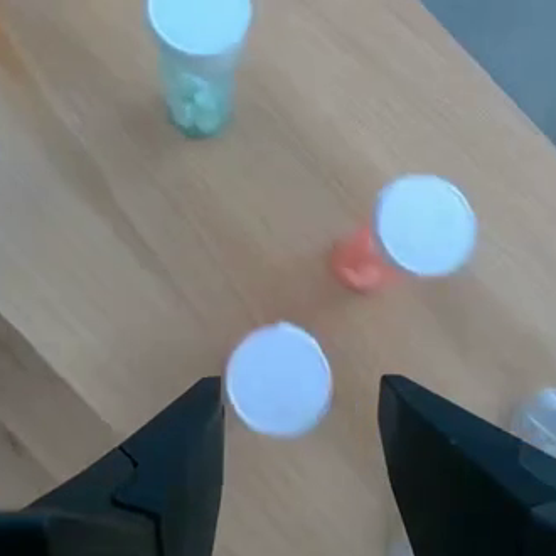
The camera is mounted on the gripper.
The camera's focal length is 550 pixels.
> Could you tell me the width of the white cap at column 425, row 218? No need to be exact.
3 centimeters.
> Depth estimate for the white cap at column 425, row 218, please. No need to be exact.
14 centimeters.
